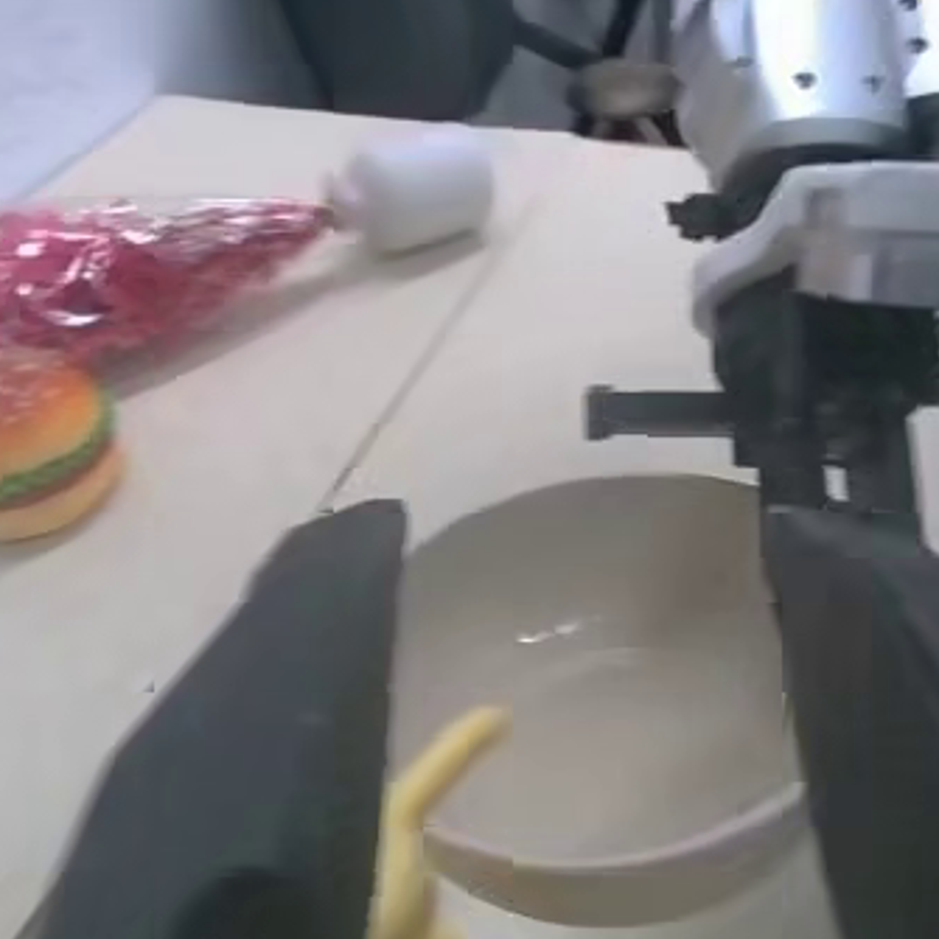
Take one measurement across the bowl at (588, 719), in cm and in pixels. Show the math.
True size: about 10.1 cm
Edges: (552, 487), (621, 924)
Size in pixels = sqrt((621 - 552)^2 + (924 - 487)^2) = 442 px
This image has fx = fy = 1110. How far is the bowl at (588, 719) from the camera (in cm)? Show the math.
Depth = focal length * true size / size in pixels = 1110 * 10.1 / 442 = 25.4 cm
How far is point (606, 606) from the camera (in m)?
0.279
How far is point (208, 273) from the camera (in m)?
0.596
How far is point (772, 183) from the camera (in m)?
0.265
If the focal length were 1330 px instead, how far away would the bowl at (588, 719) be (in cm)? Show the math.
Depth = focal length * true size / size in pixels = 1330 * 10.1 / 442 = 30.4 cm
